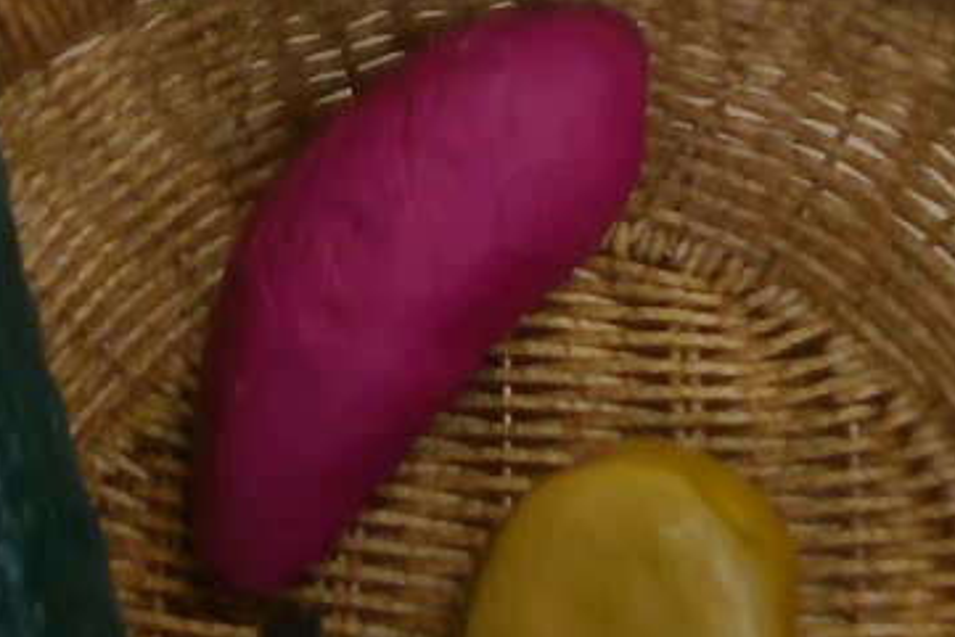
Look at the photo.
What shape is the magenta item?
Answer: It is elongated and slightly curved, with tapered, rounded ends.
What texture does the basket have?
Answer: The basket has a woven, wicker-like texture.
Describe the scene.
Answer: A woven brown basket holds a long magenta object that looks like a sweet potato, with a rounded yellow object below it and to the right. Part of something dark green shows at the left edge, and a small dark shape is at the bottom. The picture is somewhat blurry and dim.
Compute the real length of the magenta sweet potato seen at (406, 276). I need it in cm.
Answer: 10.4 cm
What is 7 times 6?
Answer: 7 times 6 is 42.
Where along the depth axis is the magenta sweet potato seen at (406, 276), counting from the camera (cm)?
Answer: 25.0 cm
